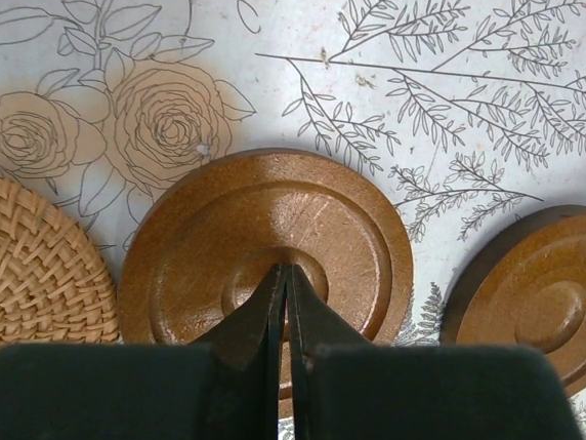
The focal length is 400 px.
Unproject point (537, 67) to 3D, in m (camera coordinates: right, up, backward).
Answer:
(0.095, 0.059, -0.153)

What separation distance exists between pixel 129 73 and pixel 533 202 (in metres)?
0.168

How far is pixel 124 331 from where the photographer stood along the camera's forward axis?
0.136 meters

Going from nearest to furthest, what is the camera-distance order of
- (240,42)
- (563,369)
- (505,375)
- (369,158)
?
(505,375) < (240,42) < (369,158) < (563,369)

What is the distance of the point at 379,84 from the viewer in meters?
0.140

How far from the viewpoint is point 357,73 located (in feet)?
0.450

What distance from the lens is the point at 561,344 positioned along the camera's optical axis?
19.6cm

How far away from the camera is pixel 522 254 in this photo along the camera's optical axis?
0.543 feet

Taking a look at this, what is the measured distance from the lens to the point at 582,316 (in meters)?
0.193

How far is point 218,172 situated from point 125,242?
0.137 ft

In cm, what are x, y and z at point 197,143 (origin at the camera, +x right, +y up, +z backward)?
(-3.2, 2.5, -13.2)

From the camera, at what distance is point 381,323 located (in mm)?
161

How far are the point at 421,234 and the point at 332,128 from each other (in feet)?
0.195

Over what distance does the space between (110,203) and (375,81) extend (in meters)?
0.099

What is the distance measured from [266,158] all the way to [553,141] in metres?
0.125

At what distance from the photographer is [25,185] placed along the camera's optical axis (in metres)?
0.123

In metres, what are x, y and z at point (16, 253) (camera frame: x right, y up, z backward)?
(-0.085, -0.010, -0.121)

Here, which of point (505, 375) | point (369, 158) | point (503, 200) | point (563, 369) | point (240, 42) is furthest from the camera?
point (563, 369)

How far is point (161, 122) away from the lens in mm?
127

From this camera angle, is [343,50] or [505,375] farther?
[343,50]

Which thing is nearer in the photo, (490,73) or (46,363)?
(46,363)

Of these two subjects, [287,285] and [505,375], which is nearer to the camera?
[505,375]
